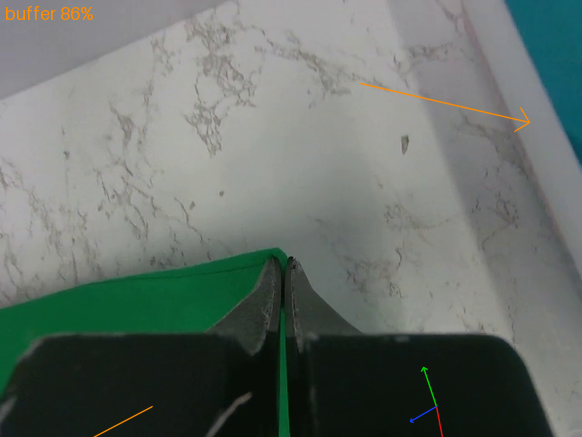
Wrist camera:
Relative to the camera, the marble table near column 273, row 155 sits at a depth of 27.6 cm.
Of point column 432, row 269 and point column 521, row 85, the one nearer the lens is point column 521, row 85.
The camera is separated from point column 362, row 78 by 26.7 cm.
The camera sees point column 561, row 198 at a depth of 12.8 cm.
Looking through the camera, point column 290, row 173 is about 27.0 cm away.
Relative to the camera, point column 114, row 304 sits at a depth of 26.5 cm.
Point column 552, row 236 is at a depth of 21.6 cm.
